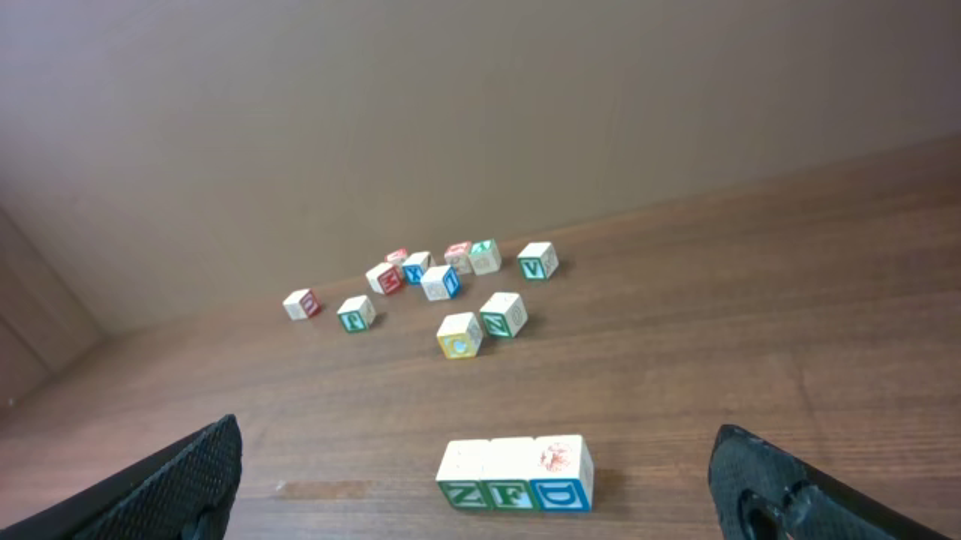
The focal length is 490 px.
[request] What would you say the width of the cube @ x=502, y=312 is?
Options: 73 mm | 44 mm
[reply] 44 mm
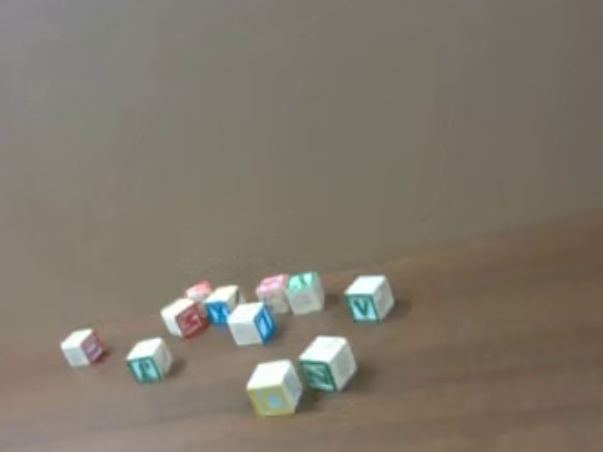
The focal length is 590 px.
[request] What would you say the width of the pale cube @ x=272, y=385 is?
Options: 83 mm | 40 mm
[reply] 40 mm
